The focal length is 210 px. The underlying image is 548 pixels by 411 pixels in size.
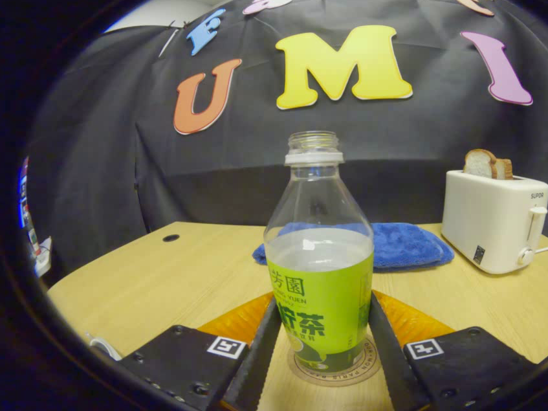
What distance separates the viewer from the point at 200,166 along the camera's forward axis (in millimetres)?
703

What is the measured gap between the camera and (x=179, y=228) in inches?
28.39

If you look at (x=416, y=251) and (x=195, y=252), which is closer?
(x=416, y=251)

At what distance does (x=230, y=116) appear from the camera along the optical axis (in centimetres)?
61.4

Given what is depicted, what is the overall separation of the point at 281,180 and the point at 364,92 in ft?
1.12

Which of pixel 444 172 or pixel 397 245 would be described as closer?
pixel 397 245

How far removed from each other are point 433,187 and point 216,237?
58.9cm

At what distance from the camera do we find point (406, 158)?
38.4 centimetres

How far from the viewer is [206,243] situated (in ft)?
1.74

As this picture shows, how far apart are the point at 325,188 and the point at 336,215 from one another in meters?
0.02

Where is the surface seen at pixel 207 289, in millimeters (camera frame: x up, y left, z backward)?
(-155, 120, -309)

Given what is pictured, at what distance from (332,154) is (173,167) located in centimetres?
85.0

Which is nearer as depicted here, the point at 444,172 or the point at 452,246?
the point at 452,246

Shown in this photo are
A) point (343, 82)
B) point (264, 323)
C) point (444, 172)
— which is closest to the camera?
point (264, 323)

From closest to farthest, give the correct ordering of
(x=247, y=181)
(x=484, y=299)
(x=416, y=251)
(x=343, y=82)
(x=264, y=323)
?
1. (x=264, y=323)
2. (x=484, y=299)
3. (x=416, y=251)
4. (x=343, y=82)
5. (x=247, y=181)

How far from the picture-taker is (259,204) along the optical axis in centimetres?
61.9

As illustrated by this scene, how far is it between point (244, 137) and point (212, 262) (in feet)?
1.34

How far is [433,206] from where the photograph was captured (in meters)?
0.39

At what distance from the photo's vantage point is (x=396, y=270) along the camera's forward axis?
277mm

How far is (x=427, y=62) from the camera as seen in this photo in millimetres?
287

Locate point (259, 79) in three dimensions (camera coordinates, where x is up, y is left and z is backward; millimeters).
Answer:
(448, 76, -545)

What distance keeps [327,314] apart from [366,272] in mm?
32

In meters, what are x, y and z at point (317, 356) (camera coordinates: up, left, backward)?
(-0.110, -0.019, -0.098)
